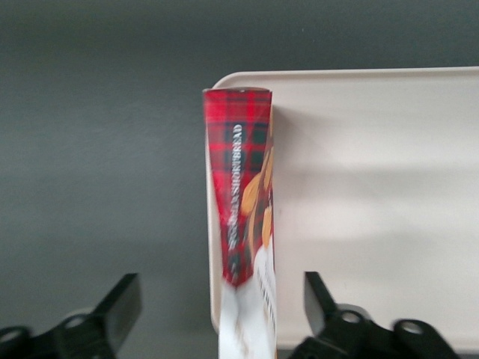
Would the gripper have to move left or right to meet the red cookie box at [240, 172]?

right

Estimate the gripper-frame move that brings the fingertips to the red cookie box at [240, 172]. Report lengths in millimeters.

12 to the right, 57 up and 15 forward

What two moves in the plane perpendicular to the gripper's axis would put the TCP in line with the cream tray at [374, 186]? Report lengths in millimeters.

138 to the right and 31 up

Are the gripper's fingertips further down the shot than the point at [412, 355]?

no

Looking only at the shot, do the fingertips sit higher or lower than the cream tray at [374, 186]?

lower

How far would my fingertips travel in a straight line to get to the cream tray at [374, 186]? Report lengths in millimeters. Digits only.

182

